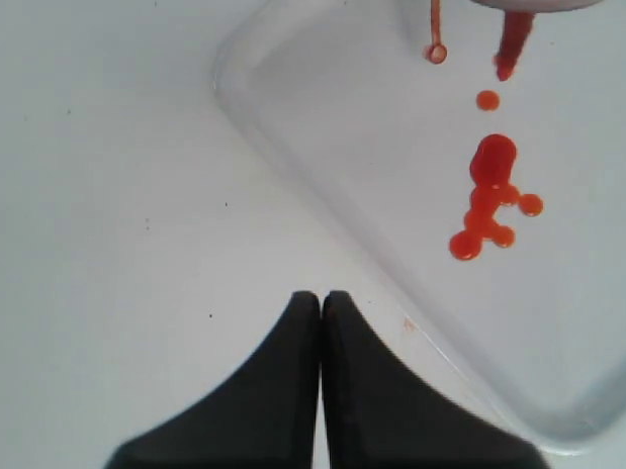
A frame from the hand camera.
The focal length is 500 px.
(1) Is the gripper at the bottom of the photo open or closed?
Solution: The gripper is closed.
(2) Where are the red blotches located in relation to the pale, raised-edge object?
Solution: Inside it
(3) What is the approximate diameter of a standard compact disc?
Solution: A standard compact disc is approximately 12 centimetres in diameter.
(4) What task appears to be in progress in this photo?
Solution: Possibly cleaning up a spill
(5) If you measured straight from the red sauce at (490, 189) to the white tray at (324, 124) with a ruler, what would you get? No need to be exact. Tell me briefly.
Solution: Around 89 mm.
